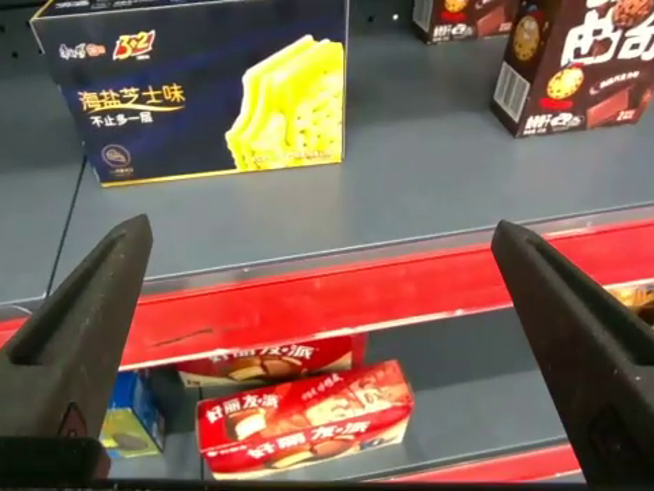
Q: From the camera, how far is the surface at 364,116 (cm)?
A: 33.3 cm
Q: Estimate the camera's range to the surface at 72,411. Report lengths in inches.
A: 2.9 in
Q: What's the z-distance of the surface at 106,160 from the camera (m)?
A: 0.265 m
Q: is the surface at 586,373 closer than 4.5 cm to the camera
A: no
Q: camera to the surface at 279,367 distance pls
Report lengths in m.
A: 0.595 m
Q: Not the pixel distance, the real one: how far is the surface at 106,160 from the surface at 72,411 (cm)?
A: 22.8 cm
